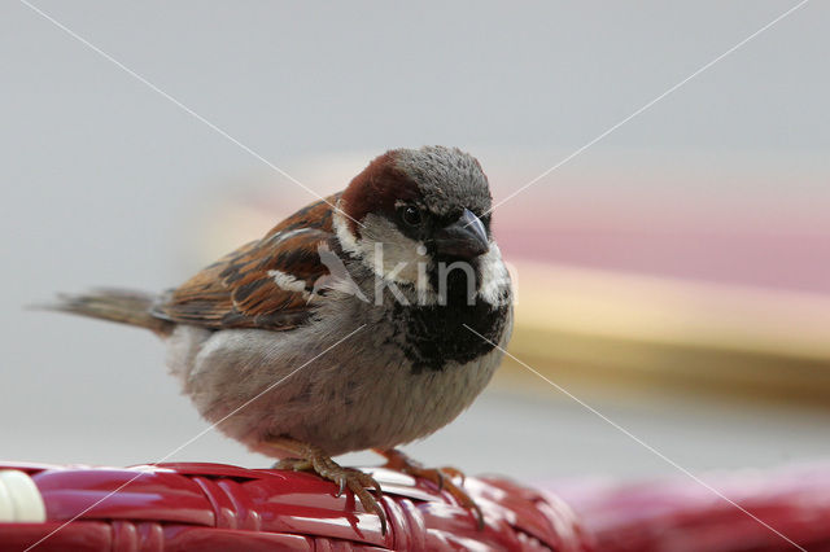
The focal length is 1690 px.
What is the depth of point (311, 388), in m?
0.43
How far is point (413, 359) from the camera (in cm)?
42.4
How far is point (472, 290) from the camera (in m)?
0.43
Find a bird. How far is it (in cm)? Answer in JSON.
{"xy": [345, 320], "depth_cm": 43.5}
